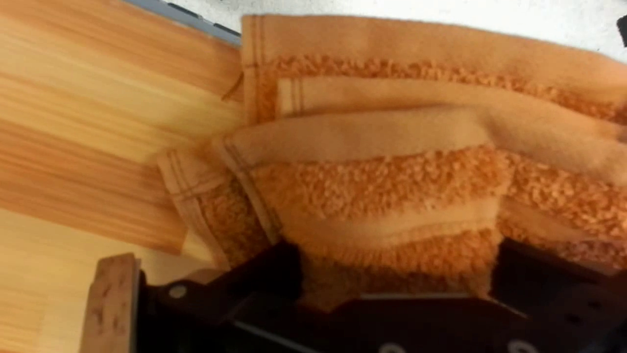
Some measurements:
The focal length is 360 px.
### What's the camera depth reading for the orange towel seen at [381, 181]? Reply in plain English.
I'd estimate 11.7 cm.

### Check which of the spot at pixel [64, 113] and the spot at pixel [416, 174] is farther from the camera. Reply in plain English.
The spot at pixel [64, 113] is farther.

### I'm trying to tell which is farther from the camera, the spot at pixel [189, 305] or the spot at pixel [166, 76]. Reply in plain English.
It's the spot at pixel [166, 76].

### Work out how far the orange towel seen at [381, 181] is from the wooden counter seen at [78, 98]. Reply in plain English.
Just about 12.1 cm.

